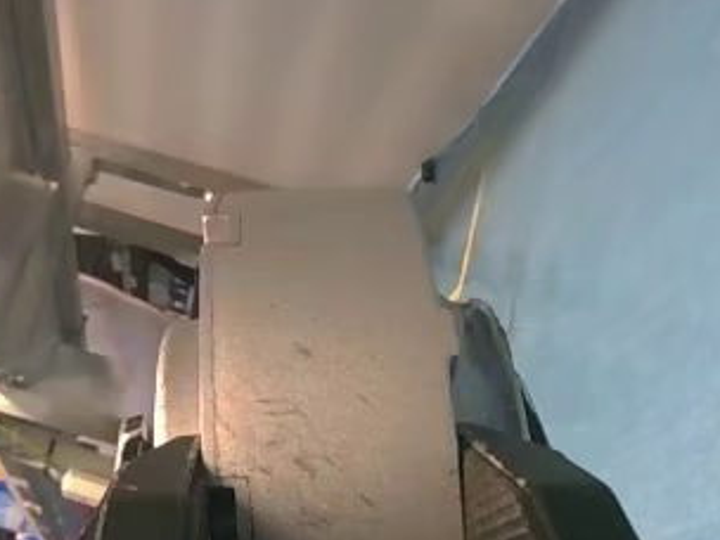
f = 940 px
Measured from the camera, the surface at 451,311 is 10 cm away.
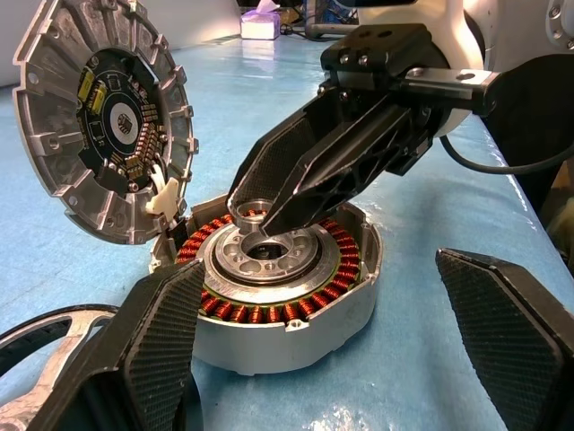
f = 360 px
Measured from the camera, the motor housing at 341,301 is 12 cm away.
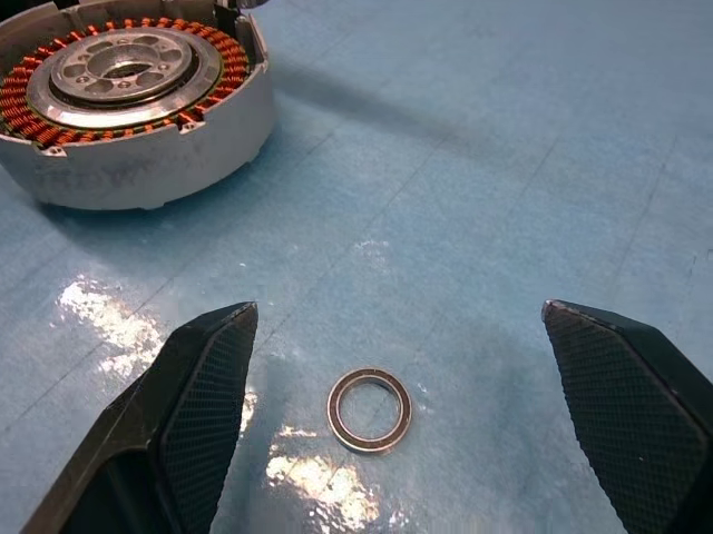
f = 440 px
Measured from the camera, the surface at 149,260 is 14 cm away.
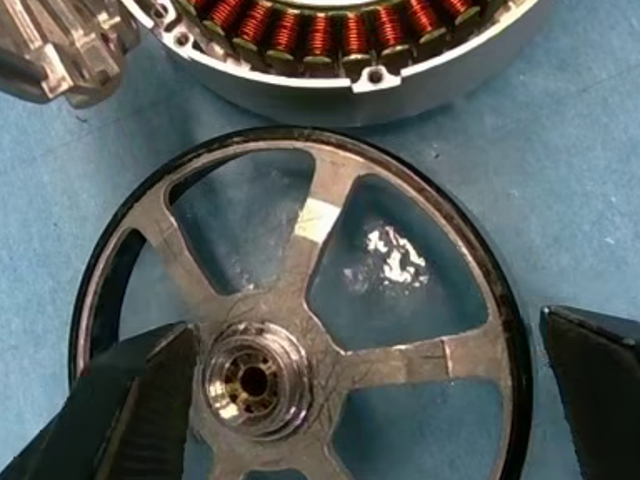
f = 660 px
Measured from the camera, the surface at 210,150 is 12 cm away.
